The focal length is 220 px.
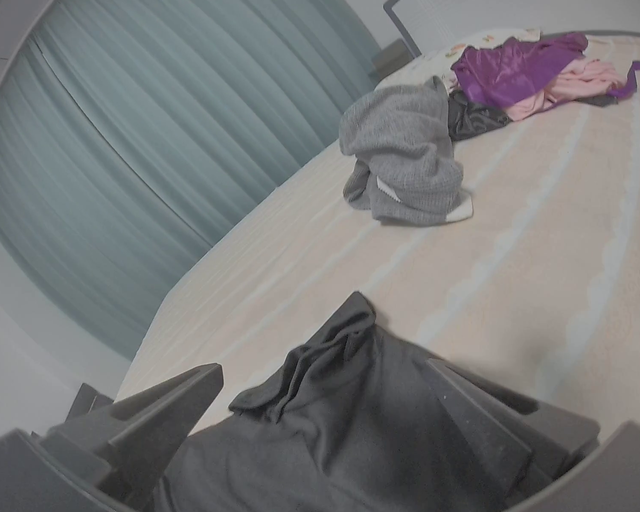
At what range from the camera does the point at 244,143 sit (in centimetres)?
117.9

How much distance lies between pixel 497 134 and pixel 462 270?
237 millimetres

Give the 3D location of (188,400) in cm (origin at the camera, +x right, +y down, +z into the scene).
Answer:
(-4.8, 5.2, 6.4)

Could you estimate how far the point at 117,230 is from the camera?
1176 millimetres

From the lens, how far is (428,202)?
183 millimetres

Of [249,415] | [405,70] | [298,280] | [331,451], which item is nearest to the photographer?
[331,451]

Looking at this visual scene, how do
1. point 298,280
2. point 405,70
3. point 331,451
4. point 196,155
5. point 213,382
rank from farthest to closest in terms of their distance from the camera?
point 196,155, point 405,70, point 298,280, point 331,451, point 213,382

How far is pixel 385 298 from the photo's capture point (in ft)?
0.590

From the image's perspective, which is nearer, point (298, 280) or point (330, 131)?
point (298, 280)

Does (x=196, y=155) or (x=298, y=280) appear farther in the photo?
(x=196, y=155)

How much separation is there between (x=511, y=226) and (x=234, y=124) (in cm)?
138.5

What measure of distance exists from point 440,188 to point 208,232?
145.2cm

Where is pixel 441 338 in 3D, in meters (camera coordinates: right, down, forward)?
(0.079, 0.053, 0.127)

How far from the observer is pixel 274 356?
0.213 m

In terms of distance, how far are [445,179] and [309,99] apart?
1324 millimetres

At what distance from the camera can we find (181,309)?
0.633m

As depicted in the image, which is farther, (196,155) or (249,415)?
(196,155)

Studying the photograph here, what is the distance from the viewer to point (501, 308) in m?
0.112

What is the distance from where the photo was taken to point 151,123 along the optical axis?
3.220ft

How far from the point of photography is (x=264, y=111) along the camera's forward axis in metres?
1.127

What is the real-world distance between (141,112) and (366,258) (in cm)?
156.3

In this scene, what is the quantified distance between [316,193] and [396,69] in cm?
116.5

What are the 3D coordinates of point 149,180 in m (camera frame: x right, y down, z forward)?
(-1.051, -0.470, 1.116)
